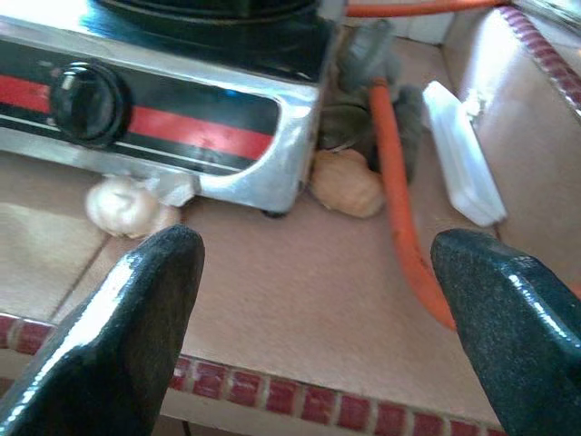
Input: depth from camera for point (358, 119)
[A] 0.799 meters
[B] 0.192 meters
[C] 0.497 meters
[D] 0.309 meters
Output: D
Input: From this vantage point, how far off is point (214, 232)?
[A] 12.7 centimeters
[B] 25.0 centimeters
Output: B
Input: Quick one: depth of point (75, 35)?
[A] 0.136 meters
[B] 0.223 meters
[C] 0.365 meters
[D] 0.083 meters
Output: B
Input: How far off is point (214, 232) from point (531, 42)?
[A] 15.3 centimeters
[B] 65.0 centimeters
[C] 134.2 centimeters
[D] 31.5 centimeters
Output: D
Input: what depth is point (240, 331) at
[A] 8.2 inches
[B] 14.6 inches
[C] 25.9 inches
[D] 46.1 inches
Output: A
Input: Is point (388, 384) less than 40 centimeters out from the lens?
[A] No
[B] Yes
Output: B
